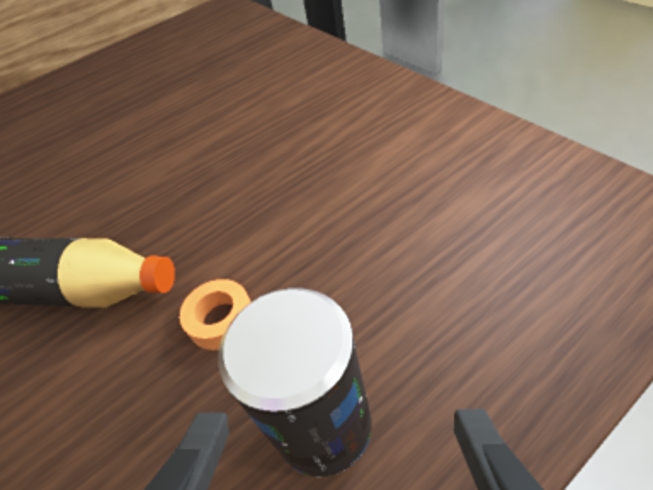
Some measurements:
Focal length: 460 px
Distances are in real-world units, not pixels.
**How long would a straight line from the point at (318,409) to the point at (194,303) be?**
About 0.197 m

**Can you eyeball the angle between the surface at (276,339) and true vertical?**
About 90°

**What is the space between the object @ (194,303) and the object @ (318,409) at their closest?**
About 0.067 m

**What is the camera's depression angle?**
About 48°

